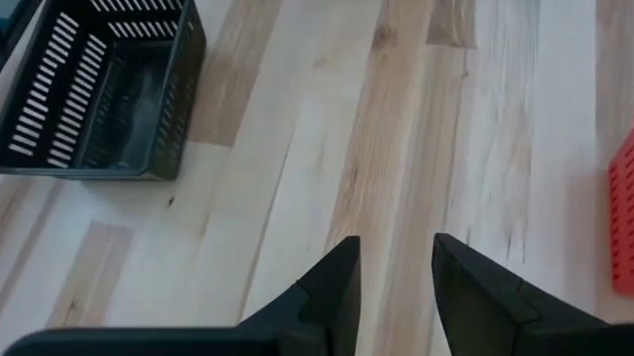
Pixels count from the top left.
L/R of the black basket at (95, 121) w.r.t. gripper: left
forward reach from fingertips to the black basket (mm): 204
